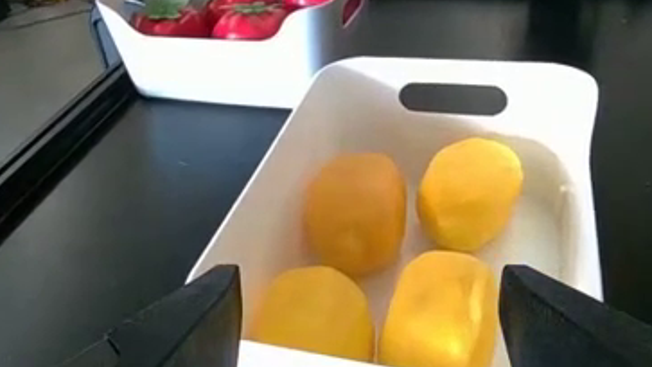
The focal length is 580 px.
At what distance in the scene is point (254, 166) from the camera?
39.3cm

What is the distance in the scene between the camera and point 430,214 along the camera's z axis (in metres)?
0.283

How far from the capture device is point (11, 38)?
10.224 feet

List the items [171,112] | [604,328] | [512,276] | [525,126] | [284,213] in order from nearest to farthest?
[604,328] → [512,276] → [284,213] → [525,126] → [171,112]

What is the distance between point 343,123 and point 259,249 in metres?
0.109

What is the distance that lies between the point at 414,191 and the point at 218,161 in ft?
0.470

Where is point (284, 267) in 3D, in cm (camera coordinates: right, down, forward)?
(-1.9, 3.8, 26.2)

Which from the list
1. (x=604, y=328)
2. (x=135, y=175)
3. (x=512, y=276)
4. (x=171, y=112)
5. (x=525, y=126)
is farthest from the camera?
(x=171, y=112)

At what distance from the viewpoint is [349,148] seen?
1.094 feet

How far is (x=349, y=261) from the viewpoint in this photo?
0.274m

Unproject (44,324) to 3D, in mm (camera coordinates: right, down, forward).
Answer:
(-144, 72, 295)

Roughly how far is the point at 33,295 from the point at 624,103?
397mm

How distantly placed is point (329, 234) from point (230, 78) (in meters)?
0.202

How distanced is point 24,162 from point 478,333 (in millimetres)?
326

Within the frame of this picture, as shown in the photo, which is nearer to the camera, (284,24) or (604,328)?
(604,328)

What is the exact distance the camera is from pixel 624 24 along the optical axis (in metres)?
0.507

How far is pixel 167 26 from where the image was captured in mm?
449

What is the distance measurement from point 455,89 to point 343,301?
5.69 inches

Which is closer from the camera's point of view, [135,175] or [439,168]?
[439,168]

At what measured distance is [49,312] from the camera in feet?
0.990

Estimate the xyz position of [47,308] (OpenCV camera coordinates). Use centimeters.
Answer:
(-14.6, 6.6, 30.3)

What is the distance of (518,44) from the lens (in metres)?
0.496
